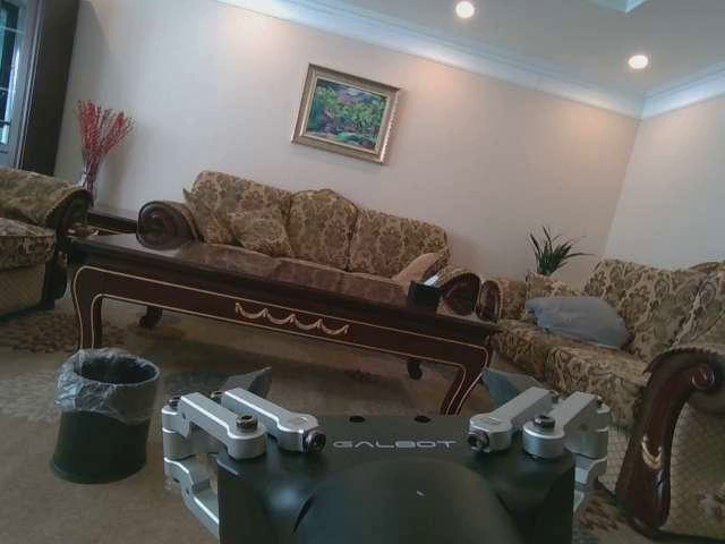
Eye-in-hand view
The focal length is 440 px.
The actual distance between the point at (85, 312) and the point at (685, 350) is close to 2.11 m.
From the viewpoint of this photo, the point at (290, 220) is 3.46 m away.
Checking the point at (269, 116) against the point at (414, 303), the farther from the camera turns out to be the point at (269, 116).
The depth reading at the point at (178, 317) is 2.62 m.
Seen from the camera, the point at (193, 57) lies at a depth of 3.52 m.
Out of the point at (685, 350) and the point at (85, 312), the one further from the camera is the point at (85, 312).
